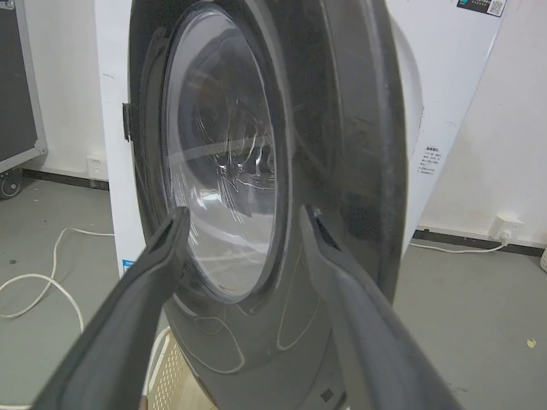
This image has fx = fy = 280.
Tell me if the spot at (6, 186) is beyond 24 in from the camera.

yes

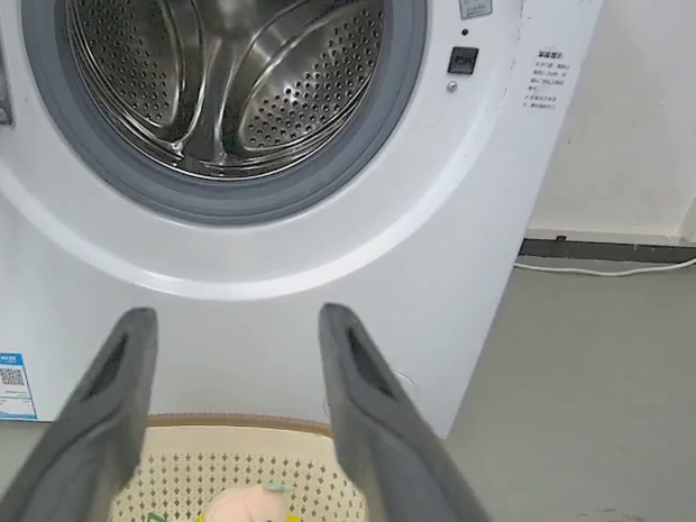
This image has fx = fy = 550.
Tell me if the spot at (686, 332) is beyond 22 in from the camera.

yes

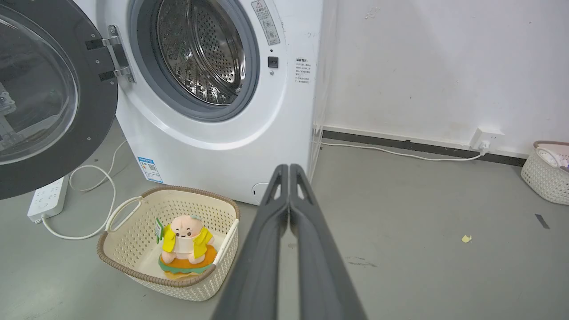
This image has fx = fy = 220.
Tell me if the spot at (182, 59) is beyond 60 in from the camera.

no

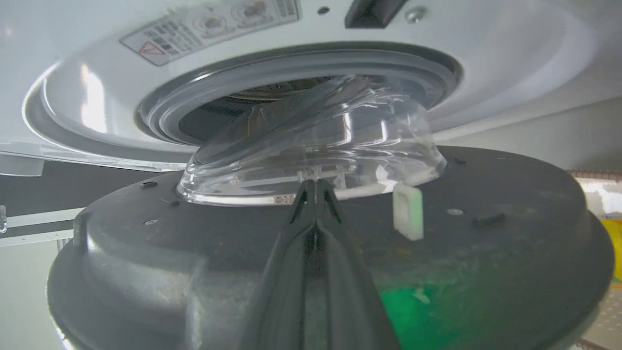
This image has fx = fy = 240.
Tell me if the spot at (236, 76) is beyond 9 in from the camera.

no

